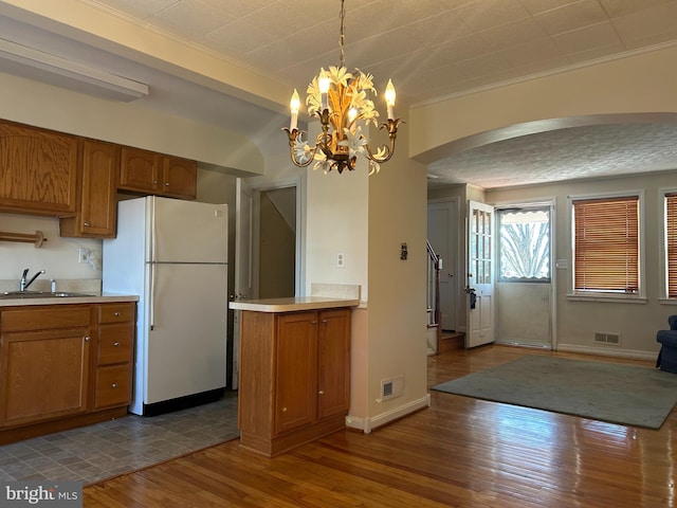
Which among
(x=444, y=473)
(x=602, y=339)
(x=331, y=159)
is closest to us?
(x=331, y=159)

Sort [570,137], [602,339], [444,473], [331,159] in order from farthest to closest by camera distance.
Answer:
[602,339], [570,137], [444,473], [331,159]

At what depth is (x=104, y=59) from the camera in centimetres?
315

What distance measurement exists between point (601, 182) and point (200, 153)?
5.66m

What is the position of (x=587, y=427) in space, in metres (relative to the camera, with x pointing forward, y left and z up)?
(3.64, -1.86, -1.29)

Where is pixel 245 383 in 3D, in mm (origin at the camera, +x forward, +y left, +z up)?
(3078, 585, -820)

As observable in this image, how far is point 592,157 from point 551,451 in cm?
386

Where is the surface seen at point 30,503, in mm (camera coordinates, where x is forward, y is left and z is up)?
(2311, 1464, -1183)

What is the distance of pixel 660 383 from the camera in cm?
508

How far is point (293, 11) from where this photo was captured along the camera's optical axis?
2451 millimetres

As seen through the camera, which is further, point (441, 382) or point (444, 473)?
point (441, 382)

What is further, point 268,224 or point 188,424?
point 268,224

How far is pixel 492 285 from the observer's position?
788 cm

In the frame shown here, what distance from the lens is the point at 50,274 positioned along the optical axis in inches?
150

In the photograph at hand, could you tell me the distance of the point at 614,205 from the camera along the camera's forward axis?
6.95 m

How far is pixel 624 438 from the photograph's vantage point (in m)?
3.40

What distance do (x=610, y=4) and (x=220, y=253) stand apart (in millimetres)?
3275

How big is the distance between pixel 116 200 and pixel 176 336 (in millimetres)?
1227

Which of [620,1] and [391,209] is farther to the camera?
[391,209]

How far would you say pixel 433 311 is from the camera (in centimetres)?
688

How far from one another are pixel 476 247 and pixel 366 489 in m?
5.56

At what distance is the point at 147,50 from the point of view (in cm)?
264

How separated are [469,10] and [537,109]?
1117 millimetres
